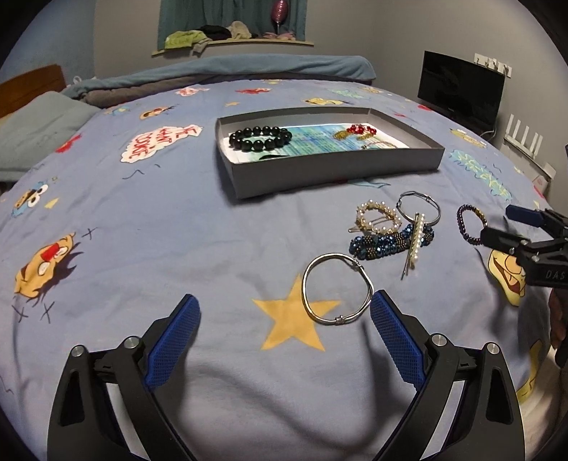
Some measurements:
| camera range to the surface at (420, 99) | 1320 mm |
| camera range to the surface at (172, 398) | 78 mm |
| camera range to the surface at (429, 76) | 1103 mm |
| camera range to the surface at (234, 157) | 263 mm |
